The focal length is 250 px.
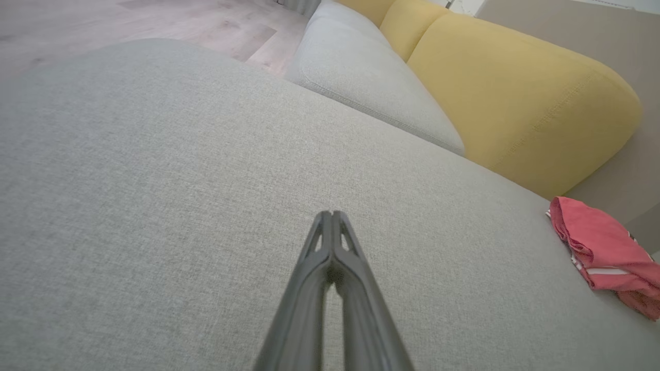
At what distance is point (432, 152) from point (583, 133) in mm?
501

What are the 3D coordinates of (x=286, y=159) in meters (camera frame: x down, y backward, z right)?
(-0.040, -0.268, -0.046)

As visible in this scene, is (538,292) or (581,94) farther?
(581,94)

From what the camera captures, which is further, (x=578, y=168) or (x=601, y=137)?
(x=578, y=168)

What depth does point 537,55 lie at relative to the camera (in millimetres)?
701

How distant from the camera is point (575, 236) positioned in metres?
0.404

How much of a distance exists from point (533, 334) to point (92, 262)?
1.254 ft

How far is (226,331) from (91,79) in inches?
11.57

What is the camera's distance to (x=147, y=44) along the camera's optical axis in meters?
0.357

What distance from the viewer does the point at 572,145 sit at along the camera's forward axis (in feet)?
2.102

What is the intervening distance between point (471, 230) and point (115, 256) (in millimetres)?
353

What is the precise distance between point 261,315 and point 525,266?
329 mm

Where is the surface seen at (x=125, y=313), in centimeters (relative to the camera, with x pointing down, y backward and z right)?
(6.7, -14.0, -11.7)

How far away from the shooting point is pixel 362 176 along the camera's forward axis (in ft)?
0.987

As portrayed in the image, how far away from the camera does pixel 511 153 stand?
691 mm

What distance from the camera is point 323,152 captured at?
30.5cm

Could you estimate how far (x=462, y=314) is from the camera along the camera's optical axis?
0.230 metres

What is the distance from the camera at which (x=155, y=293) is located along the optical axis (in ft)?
0.495

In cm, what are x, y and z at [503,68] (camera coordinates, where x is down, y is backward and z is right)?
(-40.7, -77.8, 55.0)

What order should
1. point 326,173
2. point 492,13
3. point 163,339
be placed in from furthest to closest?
1. point 492,13
2. point 326,173
3. point 163,339

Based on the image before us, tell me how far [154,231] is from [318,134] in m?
0.219

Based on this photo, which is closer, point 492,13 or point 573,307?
point 573,307

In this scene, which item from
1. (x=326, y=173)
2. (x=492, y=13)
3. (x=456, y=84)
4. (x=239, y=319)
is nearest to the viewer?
(x=239, y=319)
